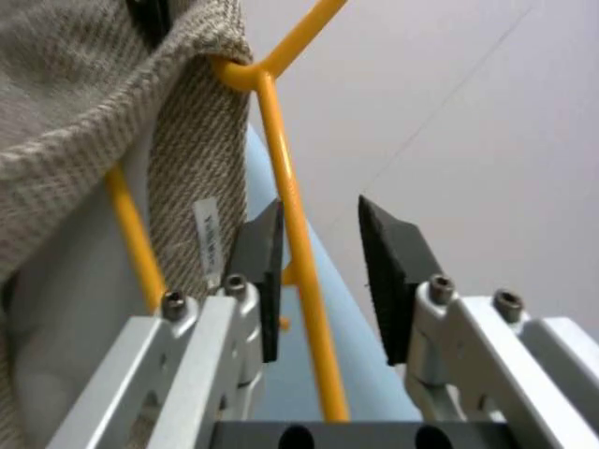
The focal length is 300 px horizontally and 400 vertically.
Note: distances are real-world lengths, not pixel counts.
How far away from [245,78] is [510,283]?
542 millimetres

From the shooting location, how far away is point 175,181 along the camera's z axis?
15.2 centimetres

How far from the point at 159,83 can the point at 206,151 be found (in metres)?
0.03

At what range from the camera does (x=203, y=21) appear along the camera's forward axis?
13.2cm

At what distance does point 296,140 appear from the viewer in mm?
719

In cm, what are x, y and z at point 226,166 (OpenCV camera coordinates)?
(-3.6, -2.3, 15.5)

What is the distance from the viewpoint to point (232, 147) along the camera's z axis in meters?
0.15

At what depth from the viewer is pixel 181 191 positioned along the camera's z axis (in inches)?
6.04

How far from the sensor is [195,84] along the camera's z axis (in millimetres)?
145

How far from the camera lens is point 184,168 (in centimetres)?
15.1

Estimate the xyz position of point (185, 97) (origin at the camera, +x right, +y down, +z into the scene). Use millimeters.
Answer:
(-53, -46, 146)

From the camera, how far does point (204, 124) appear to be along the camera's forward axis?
14.8cm
